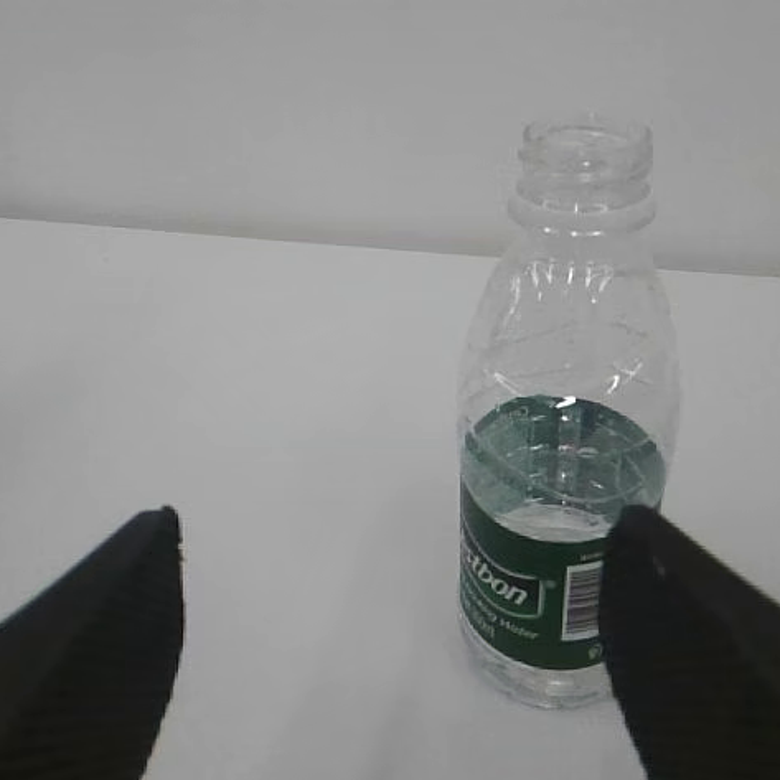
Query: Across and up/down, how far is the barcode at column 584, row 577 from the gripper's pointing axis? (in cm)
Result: Right 5.4 cm, then down 6.7 cm
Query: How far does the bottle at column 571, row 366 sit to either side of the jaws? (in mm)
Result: Right 47 mm
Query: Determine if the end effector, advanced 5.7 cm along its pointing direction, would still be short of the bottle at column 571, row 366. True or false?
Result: True
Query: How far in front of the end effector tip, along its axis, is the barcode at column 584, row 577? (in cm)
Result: Approx. 7.2 cm
